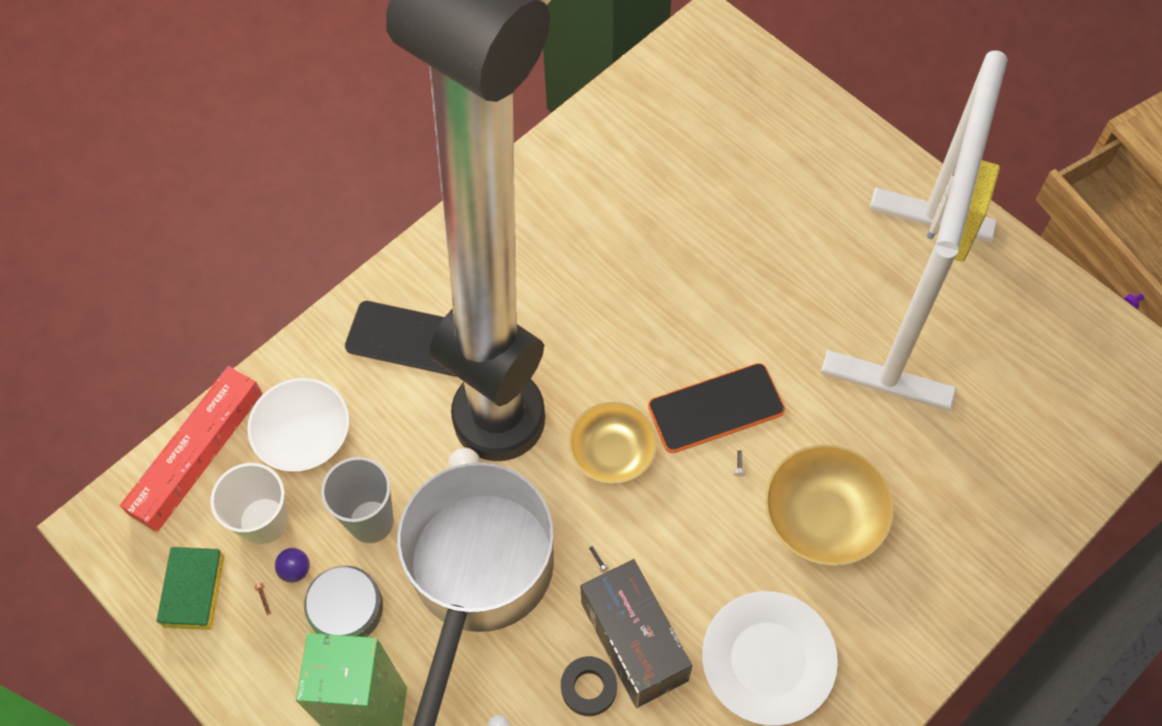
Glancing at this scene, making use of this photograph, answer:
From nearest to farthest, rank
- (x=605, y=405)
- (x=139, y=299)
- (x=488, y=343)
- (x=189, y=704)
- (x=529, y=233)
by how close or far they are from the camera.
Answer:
1. (x=488, y=343)
2. (x=189, y=704)
3. (x=605, y=405)
4. (x=529, y=233)
5. (x=139, y=299)

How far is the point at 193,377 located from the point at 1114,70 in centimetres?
203.8

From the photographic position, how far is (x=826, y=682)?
1.47 m

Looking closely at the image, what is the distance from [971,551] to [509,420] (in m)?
0.55

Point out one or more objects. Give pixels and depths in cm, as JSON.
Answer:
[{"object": "bolt", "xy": [262, 596], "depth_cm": 153.4}, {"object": "pot", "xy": [474, 558], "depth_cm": 155.3}]

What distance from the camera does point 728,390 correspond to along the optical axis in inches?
64.39

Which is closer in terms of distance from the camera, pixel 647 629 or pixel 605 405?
pixel 647 629

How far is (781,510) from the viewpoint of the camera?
1564mm

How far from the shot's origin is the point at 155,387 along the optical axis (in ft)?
8.60

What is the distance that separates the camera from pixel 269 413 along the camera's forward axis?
162.7cm

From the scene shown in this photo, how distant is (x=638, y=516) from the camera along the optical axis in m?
1.58

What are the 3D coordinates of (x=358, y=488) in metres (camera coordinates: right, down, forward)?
(-0.257, 0.145, 1.552)

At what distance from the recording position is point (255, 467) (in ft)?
5.02

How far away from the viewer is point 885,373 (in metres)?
1.61

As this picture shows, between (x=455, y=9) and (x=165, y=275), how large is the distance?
6.227 feet

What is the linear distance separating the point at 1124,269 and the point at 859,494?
0.85m

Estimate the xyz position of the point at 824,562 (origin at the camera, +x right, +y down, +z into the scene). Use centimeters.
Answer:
(27.2, 22.3, 150.7)

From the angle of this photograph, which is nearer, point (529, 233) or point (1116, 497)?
point (1116, 497)
